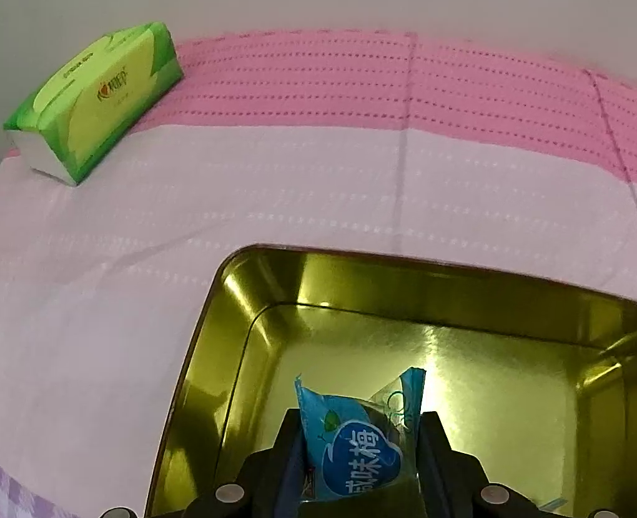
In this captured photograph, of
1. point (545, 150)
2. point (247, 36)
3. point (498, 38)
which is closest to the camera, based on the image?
point (545, 150)

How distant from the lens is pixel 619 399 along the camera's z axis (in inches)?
4.84

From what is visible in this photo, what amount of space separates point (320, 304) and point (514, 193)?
0.405 feet

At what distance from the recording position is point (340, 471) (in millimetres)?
95

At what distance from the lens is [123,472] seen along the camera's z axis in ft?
0.443

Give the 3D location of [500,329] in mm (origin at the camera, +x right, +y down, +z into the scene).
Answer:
(75, 28, 144)

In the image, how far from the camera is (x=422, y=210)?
18.9 centimetres

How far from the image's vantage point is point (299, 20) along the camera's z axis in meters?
0.305

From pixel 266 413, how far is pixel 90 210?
0.598 feet

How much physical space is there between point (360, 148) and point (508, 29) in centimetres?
19.3

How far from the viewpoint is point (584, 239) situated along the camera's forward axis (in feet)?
0.557

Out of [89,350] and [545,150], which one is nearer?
[89,350]

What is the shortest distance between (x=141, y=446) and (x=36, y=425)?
0.074 m

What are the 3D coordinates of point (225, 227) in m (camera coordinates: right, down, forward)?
(-0.049, -0.017, 0.197)

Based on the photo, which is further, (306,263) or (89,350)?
(89,350)

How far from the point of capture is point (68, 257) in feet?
0.676

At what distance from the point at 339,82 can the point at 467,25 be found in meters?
0.131

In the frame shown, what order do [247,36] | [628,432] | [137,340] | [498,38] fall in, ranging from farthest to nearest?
[247,36] > [498,38] > [137,340] > [628,432]

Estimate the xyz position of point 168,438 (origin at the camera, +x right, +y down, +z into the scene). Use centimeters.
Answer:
(-4.5, 5.0, 9.7)

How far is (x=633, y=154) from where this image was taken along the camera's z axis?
202 mm

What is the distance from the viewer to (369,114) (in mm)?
235

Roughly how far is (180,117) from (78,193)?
0.302 feet

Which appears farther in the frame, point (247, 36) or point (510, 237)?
point (247, 36)
